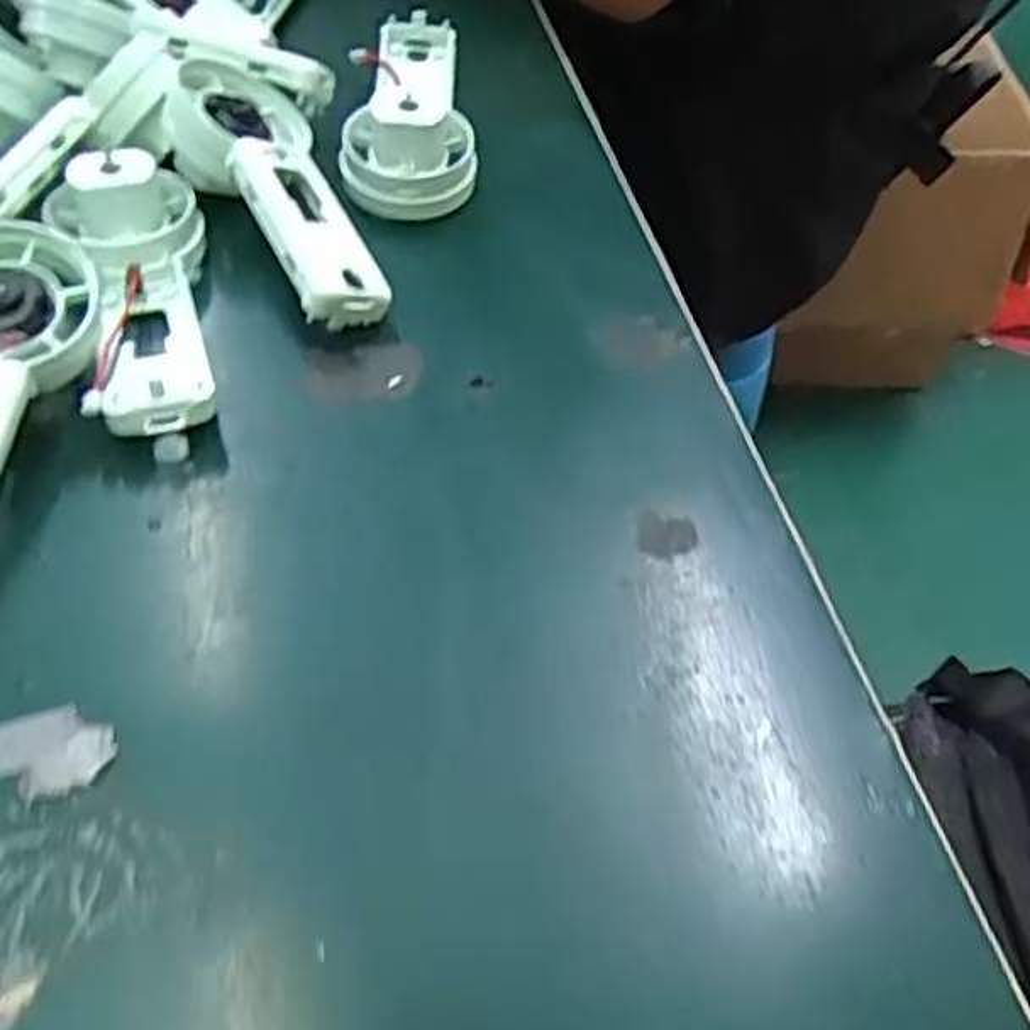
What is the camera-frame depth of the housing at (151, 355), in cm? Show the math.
Opposite edges: (96, 152), (183, 433)
Actual span across the view ≈ 7.4 cm
Span in the image = sqrt((183 - 96)^2 + (433 - 152)^2) = 294 px
Focal length ≈ 1040 px
Distance from the camera = focal length * actual span / span in the image = 1040 * 7.4 / 294 = 26.2 cm
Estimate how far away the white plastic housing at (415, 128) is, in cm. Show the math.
Opposite edges: (418, 9), (418, 221)
Actual span across the view ≈ 6.7 cm
Span in the image = 221 - 9 = 212 px
Distance from the camera = focal length * actual span / span in the image = 1040 * 6.7 / 212 = 32.9 cm
